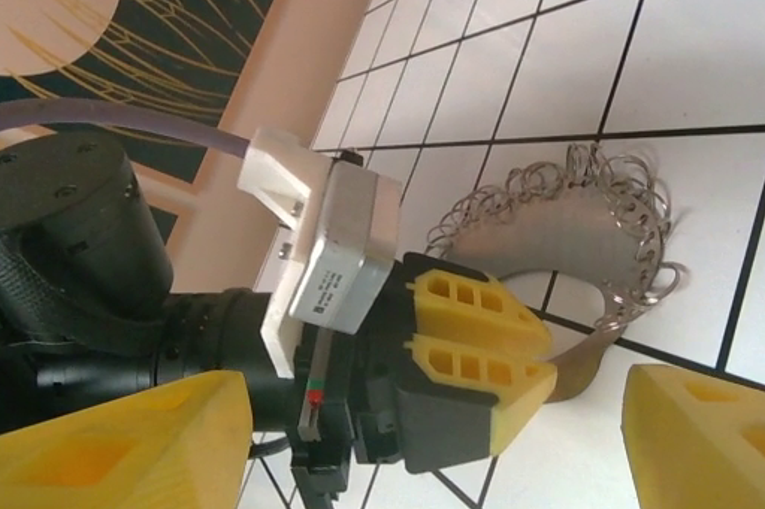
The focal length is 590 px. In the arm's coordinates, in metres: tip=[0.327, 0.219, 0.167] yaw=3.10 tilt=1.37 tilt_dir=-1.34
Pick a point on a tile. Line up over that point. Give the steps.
Tile: pixel (716, 41)
Going straight down, the gripper lands: right of the picture
Gap right in the picture ≈ 0.032 m (measured in the arm's xy plane; from this camera angle, the point appears left of the landing spot)
Gap up in the picture ≈ 0.200 m
Picture right, in the arm's axes = (cos(yaw), sin(yaw)) = (cos(3.10), sin(3.10)) = (-0.999, 0.042)
Picture up, in the arm's axes = (-sin(yaw), cos(yaw)) = (-0.042, -0.999)
Move = gap right × picture right + gap up × picture up = 0.032 × (-0.999, 0.042) + 0.200 × (-0.042, -0.999) = (-0.040, -0.198) m
Target = tip + move = (0.327, 0.219) + (-0.040, -0.198) = (0.287, 0.021) m
Length of the move = √((-0.040)² + (-0.198)²) = 0.202 m
Already lined up (within 0.02 m)? 0.202 ≥ 0.02, so no
